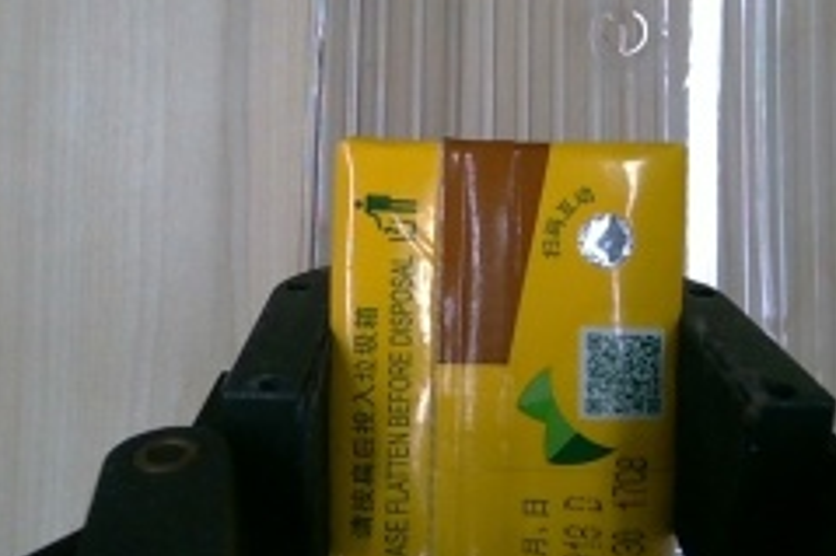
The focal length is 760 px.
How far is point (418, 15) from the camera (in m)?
0.22
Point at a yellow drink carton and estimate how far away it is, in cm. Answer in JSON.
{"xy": [508, 410], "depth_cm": 7.2}
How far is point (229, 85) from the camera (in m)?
0.22
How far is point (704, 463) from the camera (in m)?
0.07
